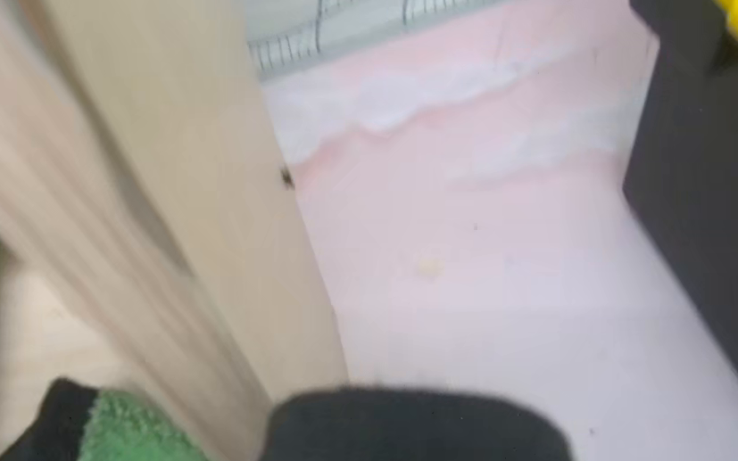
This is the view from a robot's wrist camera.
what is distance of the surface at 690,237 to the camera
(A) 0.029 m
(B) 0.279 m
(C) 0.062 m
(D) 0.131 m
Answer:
B
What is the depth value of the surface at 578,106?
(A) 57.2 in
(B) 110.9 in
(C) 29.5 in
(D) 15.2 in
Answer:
D
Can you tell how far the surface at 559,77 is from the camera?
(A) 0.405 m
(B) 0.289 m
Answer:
A
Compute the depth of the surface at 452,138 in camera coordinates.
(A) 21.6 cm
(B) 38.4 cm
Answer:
B
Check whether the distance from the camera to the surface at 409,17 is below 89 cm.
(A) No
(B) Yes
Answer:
B
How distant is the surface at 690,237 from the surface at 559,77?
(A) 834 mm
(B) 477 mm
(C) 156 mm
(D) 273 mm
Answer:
C
